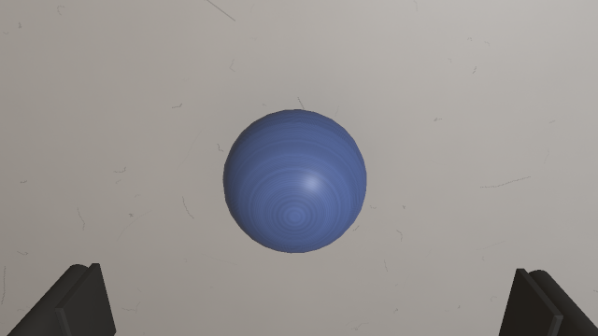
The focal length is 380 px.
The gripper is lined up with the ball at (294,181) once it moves 4 mm left and 9 mm up.
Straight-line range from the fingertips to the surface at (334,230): 61 mm.
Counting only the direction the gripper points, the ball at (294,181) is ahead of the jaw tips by 55 mm.
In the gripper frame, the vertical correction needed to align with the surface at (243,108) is 21 mm up.
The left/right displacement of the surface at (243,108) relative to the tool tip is 33 mm left.
